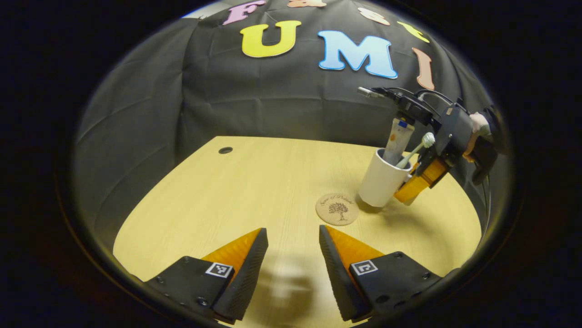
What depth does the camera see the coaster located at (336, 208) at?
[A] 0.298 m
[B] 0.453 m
A
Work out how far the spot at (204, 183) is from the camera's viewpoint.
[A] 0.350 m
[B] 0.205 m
A
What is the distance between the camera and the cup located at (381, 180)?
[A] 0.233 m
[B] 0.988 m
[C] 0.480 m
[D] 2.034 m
A
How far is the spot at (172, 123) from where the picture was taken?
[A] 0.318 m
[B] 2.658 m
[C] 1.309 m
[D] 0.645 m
D
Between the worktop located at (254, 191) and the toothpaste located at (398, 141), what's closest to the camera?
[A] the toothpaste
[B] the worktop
A
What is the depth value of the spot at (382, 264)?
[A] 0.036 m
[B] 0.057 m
B
